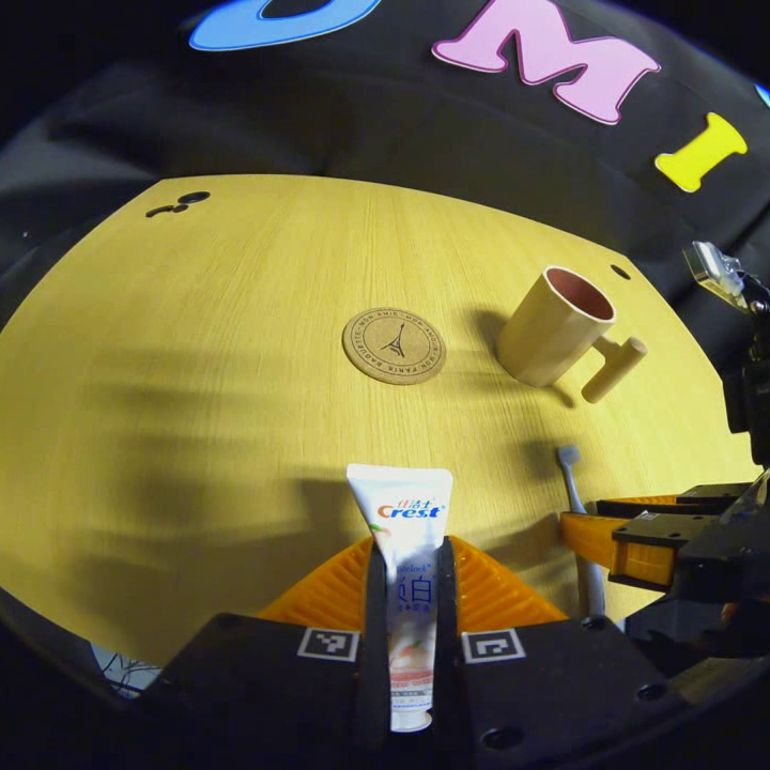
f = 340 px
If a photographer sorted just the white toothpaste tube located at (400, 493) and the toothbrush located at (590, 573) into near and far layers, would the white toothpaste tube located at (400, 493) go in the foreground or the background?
the foreground

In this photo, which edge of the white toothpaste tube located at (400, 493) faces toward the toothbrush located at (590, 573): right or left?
right

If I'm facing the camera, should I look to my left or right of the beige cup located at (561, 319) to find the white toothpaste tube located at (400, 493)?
right

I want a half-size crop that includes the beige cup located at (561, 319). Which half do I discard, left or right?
left

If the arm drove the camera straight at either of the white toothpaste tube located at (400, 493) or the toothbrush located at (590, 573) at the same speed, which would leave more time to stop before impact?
the toothbrush

